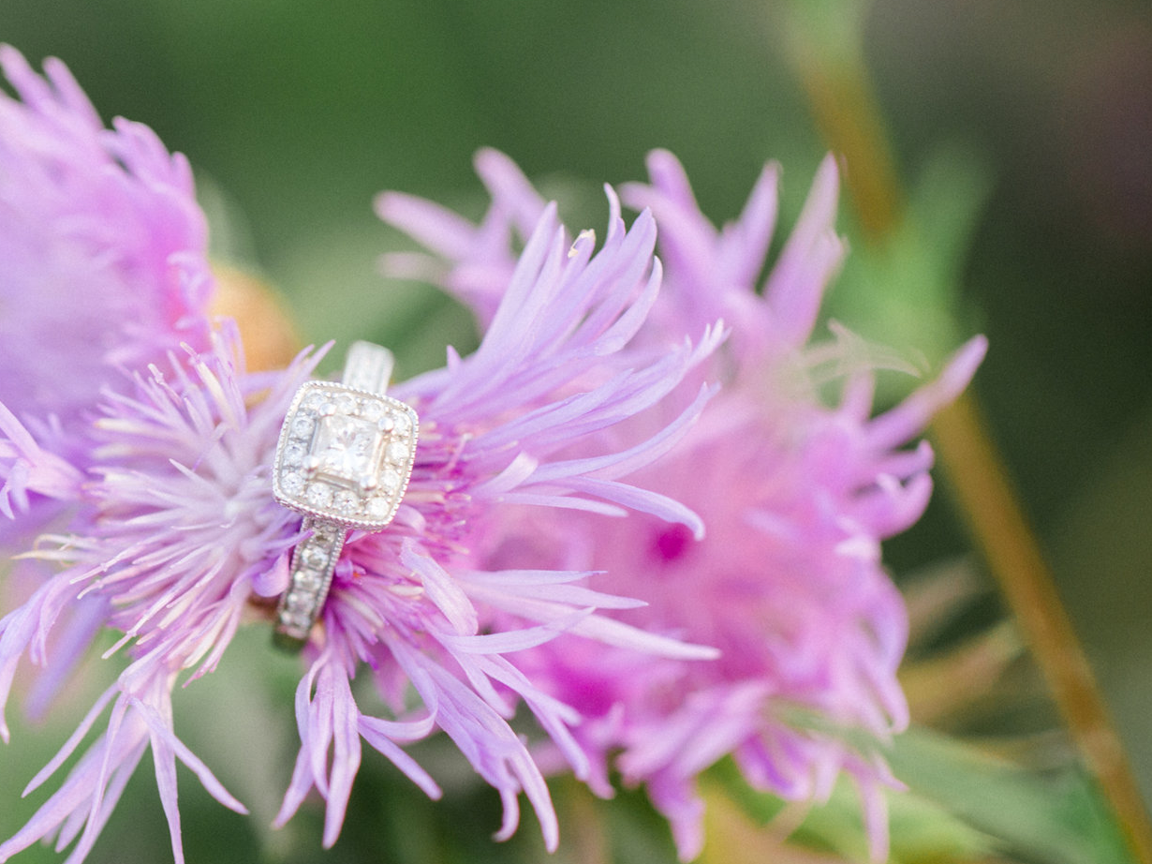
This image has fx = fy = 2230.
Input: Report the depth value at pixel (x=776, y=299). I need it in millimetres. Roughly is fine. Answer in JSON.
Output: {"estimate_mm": 158}
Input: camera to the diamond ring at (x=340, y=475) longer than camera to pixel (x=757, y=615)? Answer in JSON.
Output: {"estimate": false}
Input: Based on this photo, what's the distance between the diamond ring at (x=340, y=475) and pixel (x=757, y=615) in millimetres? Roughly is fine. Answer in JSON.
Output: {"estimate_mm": 40}
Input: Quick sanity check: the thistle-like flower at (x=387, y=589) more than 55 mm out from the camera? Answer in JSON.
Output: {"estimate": true}
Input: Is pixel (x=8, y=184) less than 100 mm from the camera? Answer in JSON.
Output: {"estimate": false}
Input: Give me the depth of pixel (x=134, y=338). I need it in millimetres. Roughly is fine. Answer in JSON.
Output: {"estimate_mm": 147}
